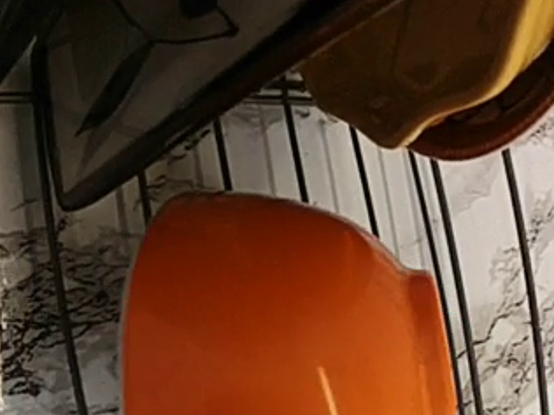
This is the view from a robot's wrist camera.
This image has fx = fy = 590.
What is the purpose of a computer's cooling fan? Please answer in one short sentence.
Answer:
A cooling fan moves air through the computer to carry heat away from its components.
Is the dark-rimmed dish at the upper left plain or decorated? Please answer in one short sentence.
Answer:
The dish is decorated with a dark, leaf-like design.
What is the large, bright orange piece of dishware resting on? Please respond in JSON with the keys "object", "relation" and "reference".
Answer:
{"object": "orange dishware", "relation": "on", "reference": "wire rack"}
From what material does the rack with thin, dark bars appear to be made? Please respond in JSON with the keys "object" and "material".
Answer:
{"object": "rack", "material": "metal"}
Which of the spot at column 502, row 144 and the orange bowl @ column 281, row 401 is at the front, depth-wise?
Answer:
orange bowl @ column 281, row 401
